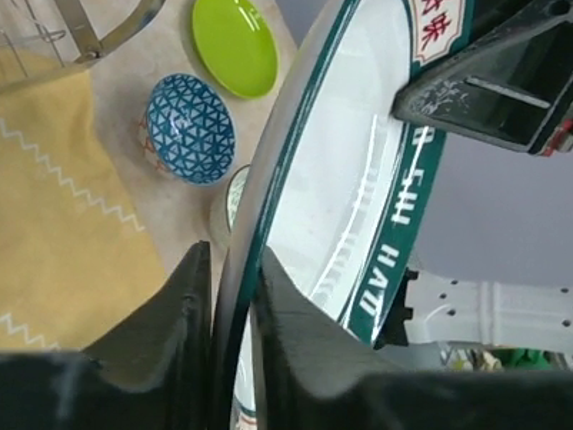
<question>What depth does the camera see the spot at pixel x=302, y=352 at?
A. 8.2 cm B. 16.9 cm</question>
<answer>A</answer>
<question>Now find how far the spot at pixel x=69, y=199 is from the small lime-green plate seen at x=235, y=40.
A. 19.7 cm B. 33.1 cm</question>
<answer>B</answer>
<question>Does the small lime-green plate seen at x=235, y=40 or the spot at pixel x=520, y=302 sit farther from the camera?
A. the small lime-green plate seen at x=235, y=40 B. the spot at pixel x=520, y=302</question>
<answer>A</answer>
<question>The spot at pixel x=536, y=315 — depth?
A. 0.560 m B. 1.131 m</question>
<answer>A</answer>
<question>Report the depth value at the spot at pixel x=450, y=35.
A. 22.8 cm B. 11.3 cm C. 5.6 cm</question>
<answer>A</answer>
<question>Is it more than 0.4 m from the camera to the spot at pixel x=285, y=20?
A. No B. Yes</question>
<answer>B</answer>
